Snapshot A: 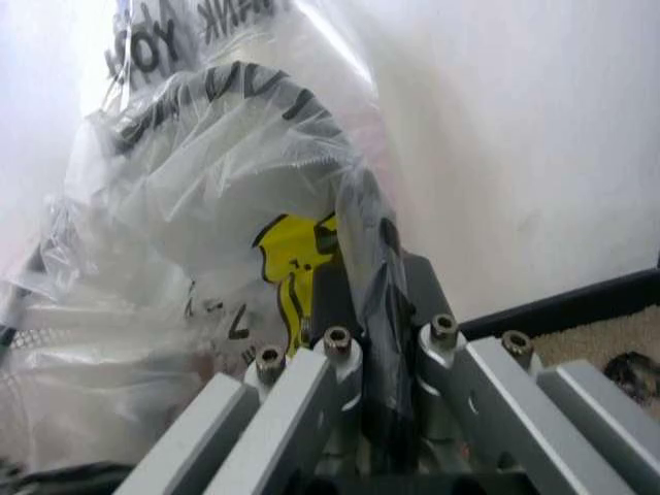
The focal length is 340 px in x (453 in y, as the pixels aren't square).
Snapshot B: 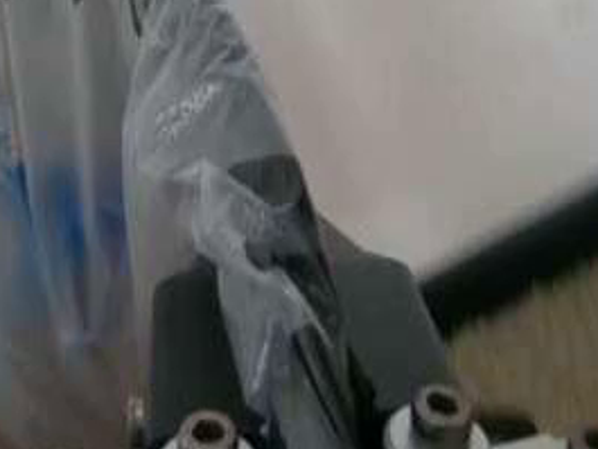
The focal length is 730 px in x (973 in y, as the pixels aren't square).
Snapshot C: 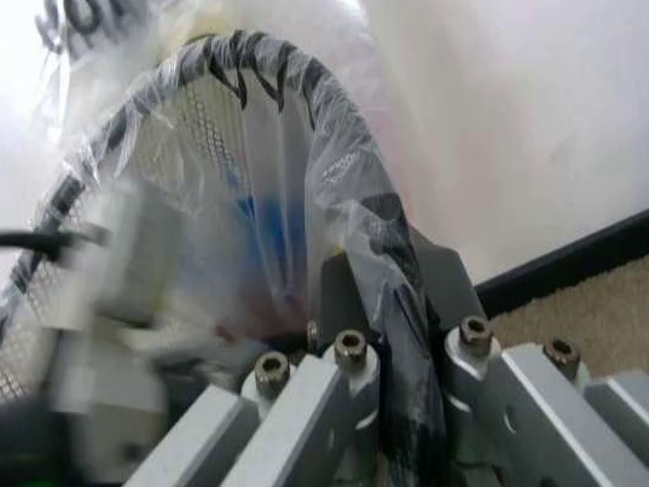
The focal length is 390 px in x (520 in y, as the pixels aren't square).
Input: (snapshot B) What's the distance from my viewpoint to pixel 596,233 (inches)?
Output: 20.9 inches.
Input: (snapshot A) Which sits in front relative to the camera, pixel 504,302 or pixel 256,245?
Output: Pixel 256,245.
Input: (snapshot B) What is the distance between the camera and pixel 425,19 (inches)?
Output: 17.5 inches.
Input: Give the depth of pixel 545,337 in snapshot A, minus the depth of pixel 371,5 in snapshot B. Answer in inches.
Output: 2.9 inches.
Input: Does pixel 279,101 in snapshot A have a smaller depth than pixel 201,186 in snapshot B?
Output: No.
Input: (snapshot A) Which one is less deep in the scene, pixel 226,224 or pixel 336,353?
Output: Pixel 336,353.
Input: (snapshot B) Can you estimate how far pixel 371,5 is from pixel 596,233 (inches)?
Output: 8.3 inches.
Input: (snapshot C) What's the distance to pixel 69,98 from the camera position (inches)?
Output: 14.6 inches.
